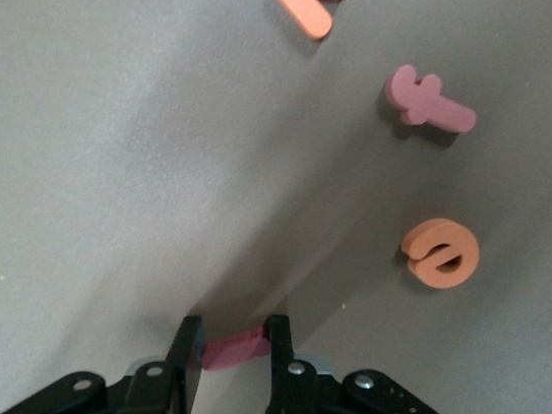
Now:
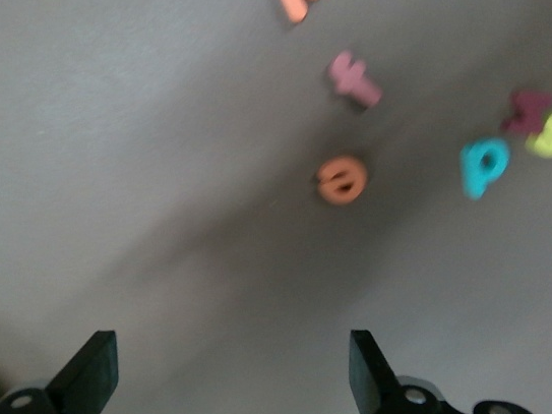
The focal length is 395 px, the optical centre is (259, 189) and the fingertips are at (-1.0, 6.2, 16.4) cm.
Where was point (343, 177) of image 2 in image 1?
[445, 248]
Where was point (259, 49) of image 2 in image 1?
[274, 90]
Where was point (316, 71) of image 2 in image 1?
[367, 102]
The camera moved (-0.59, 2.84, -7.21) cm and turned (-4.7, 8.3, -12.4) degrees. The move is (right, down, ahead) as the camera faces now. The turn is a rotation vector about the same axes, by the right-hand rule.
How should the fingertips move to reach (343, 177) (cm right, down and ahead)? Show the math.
Match in image 1: (445, 248)
Lens distortion: small
With the camera's turn undone = (445, 248) rotated by (4.7, -8.3, 12.4) degrees = (366, 243)
Parallax in y = 243 - 177 = 66 px
Pixels from centre = 243 - 189 = 54 px
Depth = (focal length * move down - pixels from centre * move ahead) / parallax = (395 * 2.84 - 54 * (-7.21)) / 66 = (1121.8 - (-389.34)) / 66 = 1511.14 / 66 = 22.9 cm
Right of the camera = (x - centre x) * depth / focal length = (343 - 259) * 22.9 / 395 = 4.9 cm
Down from the camera = (y - centre y) * depth / focal length = (177 - 189) * 22.9 / 395 = -0.7 cm
From the fingertips = (right, down, depth) - fingertips = (4.9, -0.7, 22.9) - (-1.0, 6.2, 16.4) = (5.9, -6.9, 6.5) cm
Would closing now pinch that exact spot? no
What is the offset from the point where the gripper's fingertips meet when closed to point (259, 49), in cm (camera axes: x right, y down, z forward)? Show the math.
Match in image 1: (274, 90)
Lens distortion: small
With the camera's turn undone = (274, 90) rotated by (4.7, -8.3, 12.4) degrees = (242, 54)
Parallax in x = 242 - 259 = -17 px
Pixels from centre = 242 - 259 = -17 px
Depth = (focal length * move right - pixels from centre * move ahead) / parallax = (395 * (-0.59) - (-17) * (-7.21)) / (-17) = (-233.05 - 122.57) / (-17) = -355.62 / (-17) = 20.9 cm
Right of the camera = (x - centre x) * depth / focal length = (259 - 259) * 20.9 / 395 = 0.0 cm
Down from the camera = (y - centre y) * depth / focal length = (49 - 189) * 20.9 / 395 = -7.4 cm
From the fingertips = (right, down, depth) - fingertips = (0.0, -7.4, 20.9) - (-1.0, 6.2, 16.4) = (1.0, -13.6, 4.5) cm
Would closing now pinch that exact spot? no
